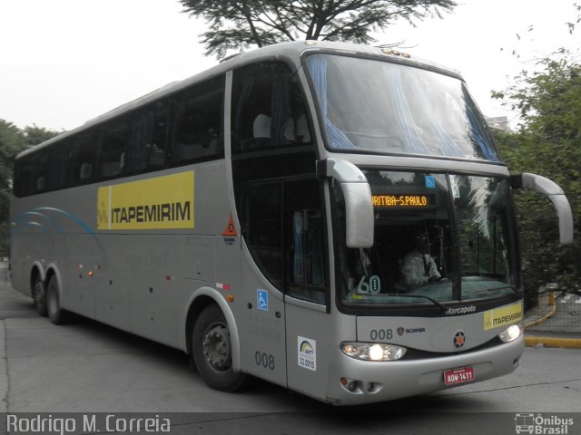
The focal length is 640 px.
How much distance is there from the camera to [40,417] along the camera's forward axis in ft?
20.5

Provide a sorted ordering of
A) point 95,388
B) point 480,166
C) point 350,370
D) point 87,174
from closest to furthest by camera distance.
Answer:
point 350,370 → point 480,166 → point 95,388 → point 87,174

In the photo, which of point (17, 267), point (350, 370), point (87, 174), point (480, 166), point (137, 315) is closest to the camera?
point (350, 370)

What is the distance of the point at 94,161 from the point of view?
1062cm

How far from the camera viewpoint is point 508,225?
6.37 m

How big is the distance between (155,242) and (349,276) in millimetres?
3957

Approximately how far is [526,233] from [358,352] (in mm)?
7358

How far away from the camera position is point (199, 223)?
7480 mm

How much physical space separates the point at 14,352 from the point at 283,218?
18.8ft

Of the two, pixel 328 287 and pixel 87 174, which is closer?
pixel 328 287

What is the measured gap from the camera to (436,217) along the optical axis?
224 inches

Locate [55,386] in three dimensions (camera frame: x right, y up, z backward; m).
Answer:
(-2.75, -1.98, -7.45)

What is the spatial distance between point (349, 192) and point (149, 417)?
3136 mm

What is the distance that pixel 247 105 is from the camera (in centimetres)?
672

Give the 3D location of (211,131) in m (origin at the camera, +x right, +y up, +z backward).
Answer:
(-0.90, 0.98, -7.28)

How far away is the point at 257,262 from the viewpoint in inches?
252

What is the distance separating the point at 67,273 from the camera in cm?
1186

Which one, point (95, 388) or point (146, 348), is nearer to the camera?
point (95, 388)

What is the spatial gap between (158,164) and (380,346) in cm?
435

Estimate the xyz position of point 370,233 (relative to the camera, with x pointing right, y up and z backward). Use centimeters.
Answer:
(61, -12, -482)

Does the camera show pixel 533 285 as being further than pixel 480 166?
Yes

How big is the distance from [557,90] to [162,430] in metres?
9.80

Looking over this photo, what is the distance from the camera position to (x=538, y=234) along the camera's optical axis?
37.7ft
